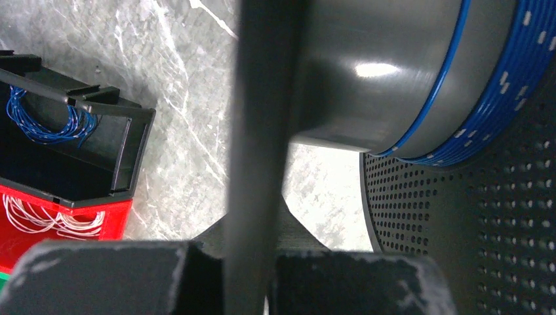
Measured in 3D, the distance from the spot at (x=383, y=126) to the spot at (x=385, y=274) is 6 centimetres.
The spot at (x=407, y=241) and the spot at (x=341, y=257) sit about 10 centimetres from each other.
The spot at (x=341, y=211) has a depth from the camera of 39 centimetres.
In terms of distance to the camera, between the spot at (x=385, y=274) and the spot at (x=383, y=126) the larger belongs to the spot at (x=383, y=126).
The range from the camera to the spot at (x=341, y=257) is 3 centimetres.
The camera sees the spot at (x=155, y=191) at a depth of 38 centimetres.
Ranking the spot at (x=50, y=155) and the spot at (x=407, y=241) by depth, the farther comes out as the spot at (x=50, y=155).
